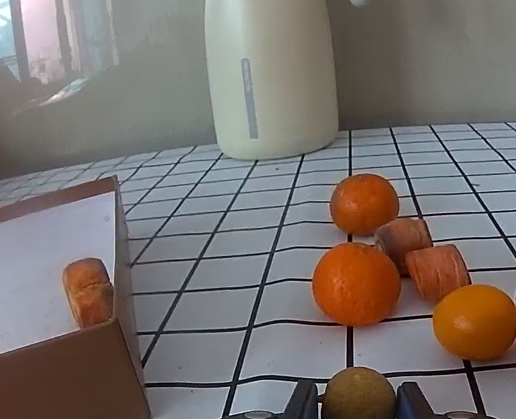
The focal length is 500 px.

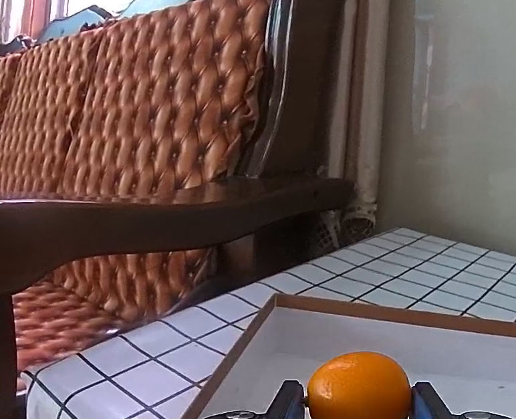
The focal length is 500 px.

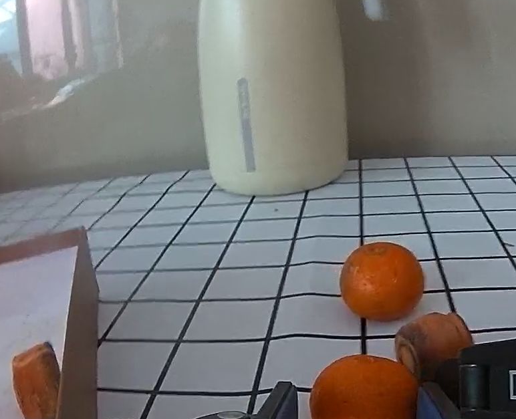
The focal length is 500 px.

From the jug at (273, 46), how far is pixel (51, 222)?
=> ~26.4 centimetres
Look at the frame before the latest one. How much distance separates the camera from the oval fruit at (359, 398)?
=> ~12.7 centimetres
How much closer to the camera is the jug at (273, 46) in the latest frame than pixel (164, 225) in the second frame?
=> 7.0 centimetres
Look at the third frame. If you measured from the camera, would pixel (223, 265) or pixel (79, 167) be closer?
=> pixel (223, 265)
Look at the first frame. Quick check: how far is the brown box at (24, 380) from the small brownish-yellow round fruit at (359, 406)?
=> ~11.7 centimetres
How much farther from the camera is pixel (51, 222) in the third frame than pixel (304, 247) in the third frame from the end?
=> 15.9 centimetres
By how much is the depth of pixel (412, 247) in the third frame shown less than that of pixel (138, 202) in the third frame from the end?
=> 13.1 centimetres
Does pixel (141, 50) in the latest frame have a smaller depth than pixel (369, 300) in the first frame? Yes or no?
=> no
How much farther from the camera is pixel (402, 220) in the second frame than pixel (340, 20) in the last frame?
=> 24.8 centimetres
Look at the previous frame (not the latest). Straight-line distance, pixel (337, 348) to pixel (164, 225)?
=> ~21.6 centimetres
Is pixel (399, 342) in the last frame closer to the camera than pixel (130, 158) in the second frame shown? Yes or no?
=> yes
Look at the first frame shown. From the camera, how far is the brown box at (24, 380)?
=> ~15.8 centimetres
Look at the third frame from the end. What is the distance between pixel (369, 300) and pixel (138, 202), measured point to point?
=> ~28.9 centimetres
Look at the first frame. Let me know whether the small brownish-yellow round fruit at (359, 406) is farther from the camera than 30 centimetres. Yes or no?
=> no
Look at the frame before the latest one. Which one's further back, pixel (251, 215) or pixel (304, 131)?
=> pixel (304, 131)
